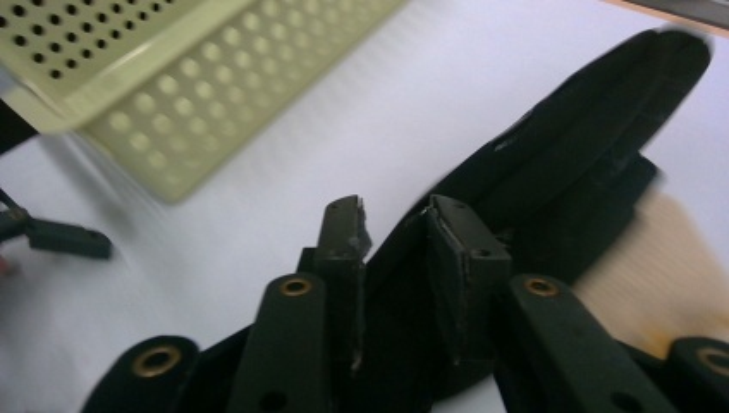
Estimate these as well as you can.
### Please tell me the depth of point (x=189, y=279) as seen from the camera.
It's 21.3 cm away.

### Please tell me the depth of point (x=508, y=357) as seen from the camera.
It's 6.8 cm away.

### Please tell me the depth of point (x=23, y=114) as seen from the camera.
It's 17.9 cm away.

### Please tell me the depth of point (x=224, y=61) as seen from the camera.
It's 21.5 cm away.

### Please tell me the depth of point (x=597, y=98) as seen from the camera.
It's 14.9 cm away.

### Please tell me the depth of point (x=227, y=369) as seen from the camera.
It's 6.4 cm away.

